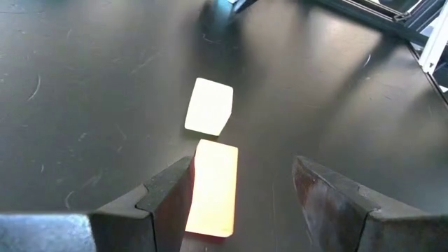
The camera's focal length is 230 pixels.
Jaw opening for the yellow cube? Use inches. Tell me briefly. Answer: Maybe 1.2 inches.
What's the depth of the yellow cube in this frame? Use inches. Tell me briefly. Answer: Roughly 6.4 inches.
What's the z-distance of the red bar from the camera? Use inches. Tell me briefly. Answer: Somewhere near 5.6 inches.
